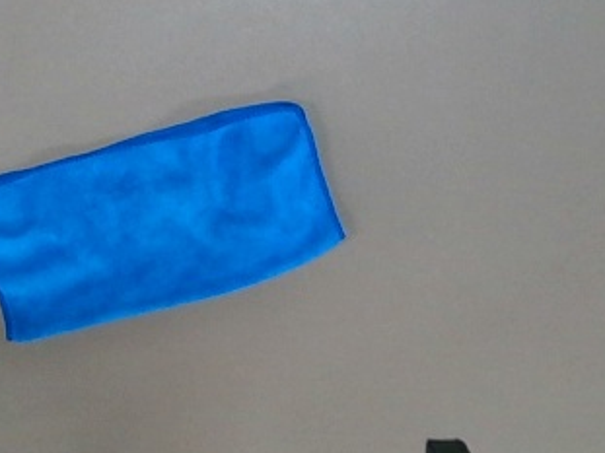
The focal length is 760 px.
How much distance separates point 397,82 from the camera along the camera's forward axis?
0.62 m

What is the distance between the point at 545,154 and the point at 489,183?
0.05 metres

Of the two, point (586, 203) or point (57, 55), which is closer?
point (57, 55)

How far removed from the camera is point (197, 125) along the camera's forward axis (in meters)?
0.61

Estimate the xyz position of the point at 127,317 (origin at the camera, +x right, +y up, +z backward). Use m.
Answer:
(-0.151, -0.078, -0.644)

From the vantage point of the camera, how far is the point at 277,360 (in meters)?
0.67

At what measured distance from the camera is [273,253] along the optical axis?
638 mm

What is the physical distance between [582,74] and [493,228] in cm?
14.7

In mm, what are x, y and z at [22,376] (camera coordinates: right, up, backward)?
(-244, -130, -647)

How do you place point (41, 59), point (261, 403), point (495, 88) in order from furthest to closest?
point (261, 403) → point (495, 88) → point (41, 59)

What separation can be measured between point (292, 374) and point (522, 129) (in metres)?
0.29

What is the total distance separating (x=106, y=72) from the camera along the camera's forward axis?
59.5 centimetres

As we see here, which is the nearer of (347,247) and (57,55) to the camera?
(57,55)

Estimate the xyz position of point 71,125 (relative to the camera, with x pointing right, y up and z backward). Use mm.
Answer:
(-190, 83, -602)

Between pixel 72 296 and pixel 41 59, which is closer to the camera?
pixel 41 59

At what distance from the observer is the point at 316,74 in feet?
2.00

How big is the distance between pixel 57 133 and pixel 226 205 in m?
0.15

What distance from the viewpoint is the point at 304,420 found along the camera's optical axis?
68.2cm

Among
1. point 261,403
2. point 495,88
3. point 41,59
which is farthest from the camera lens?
point 261,403

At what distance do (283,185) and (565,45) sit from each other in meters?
0.26

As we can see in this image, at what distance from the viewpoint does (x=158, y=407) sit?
666mm

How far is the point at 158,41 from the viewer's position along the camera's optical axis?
23.32 inches

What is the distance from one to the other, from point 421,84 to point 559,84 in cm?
11.6
